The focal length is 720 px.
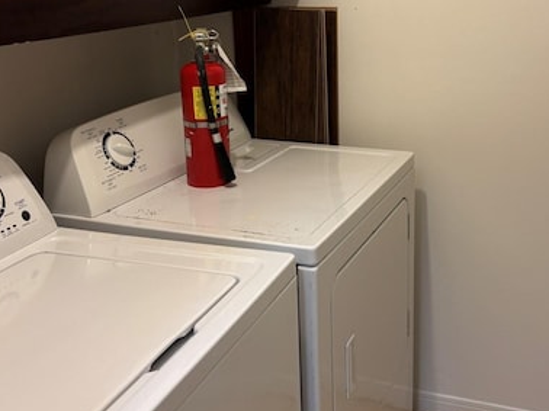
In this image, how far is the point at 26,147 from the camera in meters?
1.77

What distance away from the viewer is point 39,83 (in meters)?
1.78

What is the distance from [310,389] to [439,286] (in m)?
0.84

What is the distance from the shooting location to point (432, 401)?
2289 mm

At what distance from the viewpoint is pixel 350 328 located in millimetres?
1589

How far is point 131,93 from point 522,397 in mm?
1475

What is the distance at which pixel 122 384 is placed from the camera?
994 mm

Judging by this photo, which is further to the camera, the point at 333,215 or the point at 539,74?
the point at 539,74

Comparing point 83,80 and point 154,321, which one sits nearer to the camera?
point 154,321

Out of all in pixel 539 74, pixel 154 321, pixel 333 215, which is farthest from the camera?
pixel 539 74

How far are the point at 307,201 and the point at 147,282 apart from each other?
47 cm

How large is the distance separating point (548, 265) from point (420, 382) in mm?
578

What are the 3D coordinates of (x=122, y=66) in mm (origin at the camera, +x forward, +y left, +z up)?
(2059, 429, 397)

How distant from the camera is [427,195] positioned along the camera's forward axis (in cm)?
209

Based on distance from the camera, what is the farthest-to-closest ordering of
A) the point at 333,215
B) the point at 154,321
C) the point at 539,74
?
the point at 539,74 > the point at 333,215 > the point at 154,321

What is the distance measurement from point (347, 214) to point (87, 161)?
577 millimetres

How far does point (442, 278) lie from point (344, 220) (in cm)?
78

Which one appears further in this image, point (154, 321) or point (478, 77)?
point (478, 77)

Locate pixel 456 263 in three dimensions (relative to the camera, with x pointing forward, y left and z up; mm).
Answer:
(2118, -542, -173)

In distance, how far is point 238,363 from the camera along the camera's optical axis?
1151 millimetres

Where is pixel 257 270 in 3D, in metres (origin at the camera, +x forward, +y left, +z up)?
(1.29, 0.03, -0.11)

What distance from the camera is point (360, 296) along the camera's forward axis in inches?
64.2

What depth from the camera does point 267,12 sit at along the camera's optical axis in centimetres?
209
